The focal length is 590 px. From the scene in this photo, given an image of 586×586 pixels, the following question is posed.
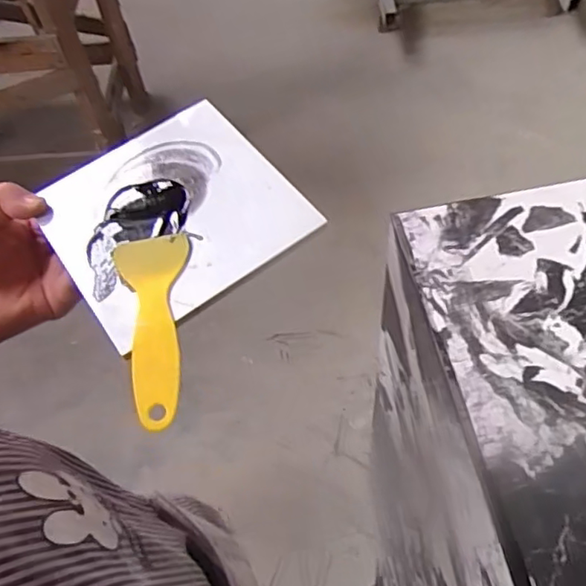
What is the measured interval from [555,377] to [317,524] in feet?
3.447

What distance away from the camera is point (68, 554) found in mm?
319

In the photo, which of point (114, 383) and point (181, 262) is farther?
point (114, 383)

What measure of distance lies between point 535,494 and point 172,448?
127.9 centimetres

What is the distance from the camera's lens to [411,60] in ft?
7.018

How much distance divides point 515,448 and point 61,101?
5.077 feet

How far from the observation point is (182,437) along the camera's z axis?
152.6 centimetres

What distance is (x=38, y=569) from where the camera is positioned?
29.7 centimetres

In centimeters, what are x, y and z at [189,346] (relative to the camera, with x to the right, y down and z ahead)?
(-28.9, 14.8, 165.5)

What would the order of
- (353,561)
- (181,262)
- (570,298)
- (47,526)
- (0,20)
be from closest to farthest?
(47,526), (181,262), (570,298), (353,561), (0,20)

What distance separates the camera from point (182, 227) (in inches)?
15.31

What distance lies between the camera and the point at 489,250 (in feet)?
1.440

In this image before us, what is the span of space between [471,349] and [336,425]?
1.125 metres

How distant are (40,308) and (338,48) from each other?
2055 mm

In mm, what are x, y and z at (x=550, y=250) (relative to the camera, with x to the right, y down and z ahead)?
(189, -31, 434)

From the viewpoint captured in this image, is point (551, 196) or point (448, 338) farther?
point (551, 196)

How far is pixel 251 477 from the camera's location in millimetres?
1438

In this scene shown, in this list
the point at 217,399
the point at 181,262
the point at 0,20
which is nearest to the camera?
the point at 181,262

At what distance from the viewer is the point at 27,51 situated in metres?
1.396

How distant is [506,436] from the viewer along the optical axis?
1.197ft

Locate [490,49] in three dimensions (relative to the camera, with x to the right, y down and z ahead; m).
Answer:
(0.719, -0.887, 2.160)

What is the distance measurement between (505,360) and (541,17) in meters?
2.169

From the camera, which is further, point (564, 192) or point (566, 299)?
point (564, 192)
